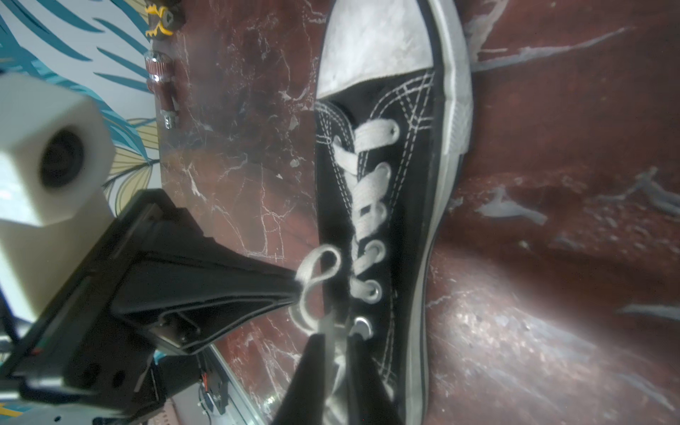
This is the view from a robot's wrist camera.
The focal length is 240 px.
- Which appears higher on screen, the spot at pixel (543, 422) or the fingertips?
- The fingertips.
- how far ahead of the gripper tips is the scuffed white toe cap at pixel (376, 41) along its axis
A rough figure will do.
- About 5 cm.
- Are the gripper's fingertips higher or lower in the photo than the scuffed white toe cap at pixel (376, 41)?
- Lower.
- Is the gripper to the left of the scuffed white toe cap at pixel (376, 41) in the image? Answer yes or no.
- Yes.
